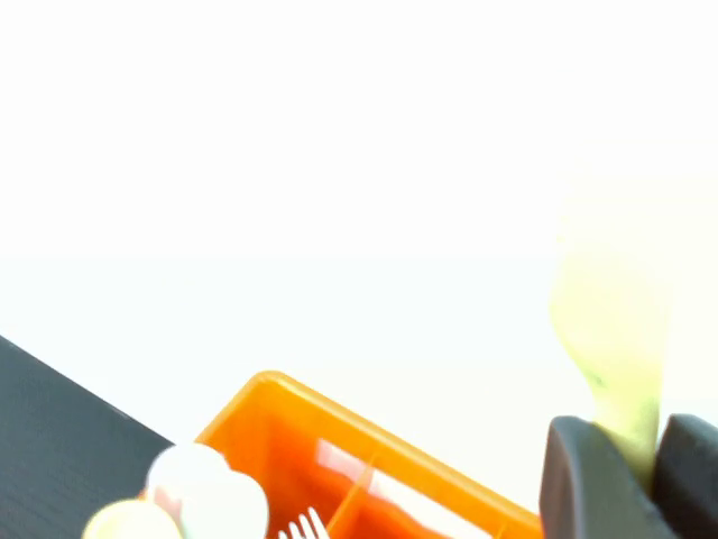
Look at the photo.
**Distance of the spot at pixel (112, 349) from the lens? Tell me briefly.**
About 459 millimetres from the camera.

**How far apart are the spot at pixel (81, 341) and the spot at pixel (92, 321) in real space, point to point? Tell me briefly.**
About 17 millimetres apart.

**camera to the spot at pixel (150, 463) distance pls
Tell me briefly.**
Looks like 405 millimetres.

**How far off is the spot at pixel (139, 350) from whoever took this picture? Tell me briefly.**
Roughly 460 millimetres.

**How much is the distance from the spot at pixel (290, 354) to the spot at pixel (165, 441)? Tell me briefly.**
Looks like 91 millimetres.

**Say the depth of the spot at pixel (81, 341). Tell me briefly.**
The spot at pixel (81, 341) sits about 461 millimetres away.

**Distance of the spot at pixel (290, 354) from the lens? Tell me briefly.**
About 428 millimetres from the camera.

